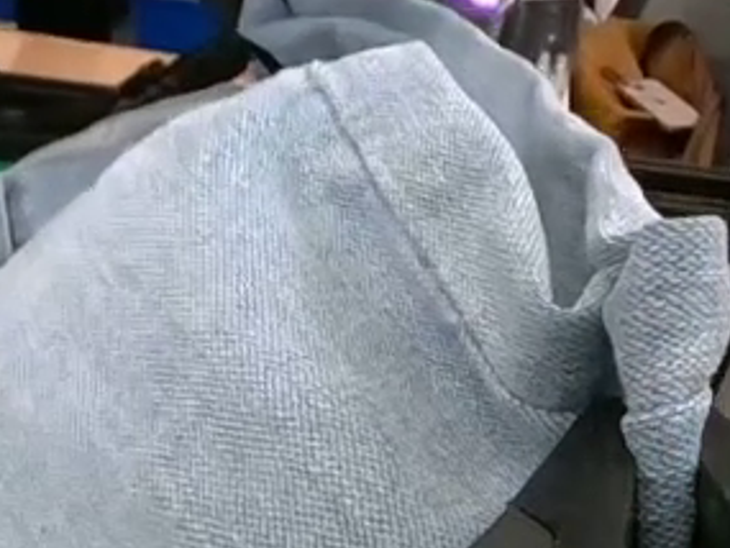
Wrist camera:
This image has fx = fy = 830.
Measured from the camera, the spot at pixel x=726, y=510 is 6.9 cm away.
Depth comparison of the spot at pixel x=636, y=306 and the spot at pixel x=657, y=65: the farther is the spot at pixel x=657, y=65.
Going straight from the spot at pixel x=503, y=359 to the spot at pixel x=657, y=65 covers 120.5 cm.
As far as I can tell, the spot at pixel x=498, y=370 is 11.2 cm from the camera.
The spot at pixel x=60, y=111 is at a depth of 49.8 cm.
